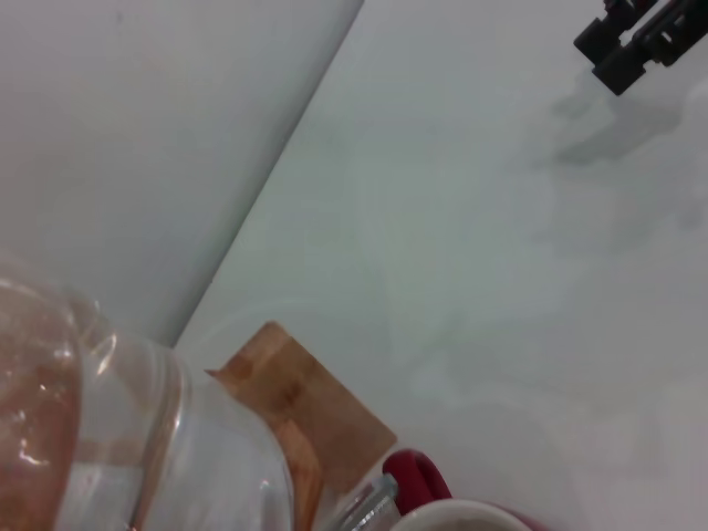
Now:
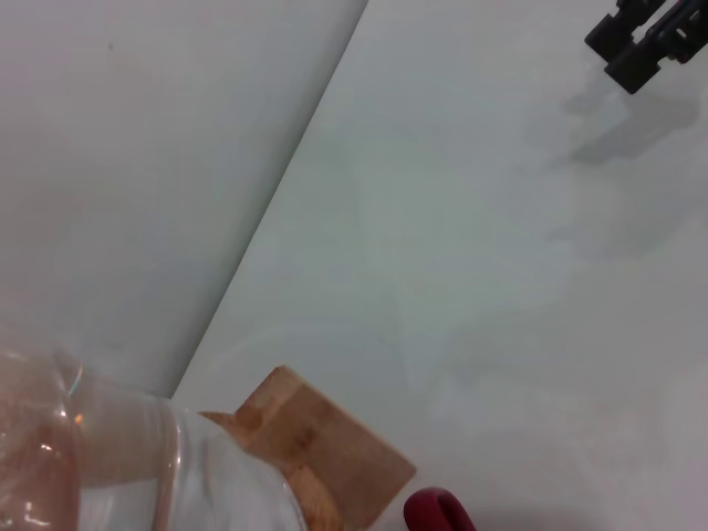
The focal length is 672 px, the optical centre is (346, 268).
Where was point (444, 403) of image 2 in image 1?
[426, 378]
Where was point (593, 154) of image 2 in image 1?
[579, 151]
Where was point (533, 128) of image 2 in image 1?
[525, 126]
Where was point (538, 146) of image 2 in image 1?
[528, 143]
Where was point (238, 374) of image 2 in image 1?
[232, 347]
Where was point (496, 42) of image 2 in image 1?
[494, 44]
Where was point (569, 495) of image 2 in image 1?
[538, 465]
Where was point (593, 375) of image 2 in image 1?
[567, 356]
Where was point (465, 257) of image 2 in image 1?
[453, 244]
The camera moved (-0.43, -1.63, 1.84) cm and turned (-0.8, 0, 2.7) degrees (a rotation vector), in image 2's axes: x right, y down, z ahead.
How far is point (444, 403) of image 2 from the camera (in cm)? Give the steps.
Match in image 1: (426, 378)
Lens distortion: small
Corrected for the turn = (426, 378) rotated by (0.8, 0, -2.7) degrees = (431, 365)
Shift in y = 365 - 403 = -38 px
Pixels from centre = 365 - 268 = 97 px
Depth = (focal length * move down - pixels from centre * move ahead) / shift = (672 * (-1.63) - 97 * 1.84) / (-38) = (-1095.36 - 178.48) / (-38) = -1273.84 / (-38) = 33.5 cm
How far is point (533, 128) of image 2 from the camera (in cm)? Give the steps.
Match in image 1: (525, 126)
Lens distortion: small
Corrected for the turn = (525, 126) rotated by (0.8, 0, -2.7) degrees = (518, 108)
Shift in y = 108 - 128 = -20 px
Pixels from centre = 108 - 268 = -160 px
Depth = (focal length * move down - pixels from centre * move ahead) / shift = (672 * (-1.63) - (-160) * 1.84) / (-20) = (-1095.36 - (-294.4)) / (-20) = -800.96 / (-20) = 40.0 cm
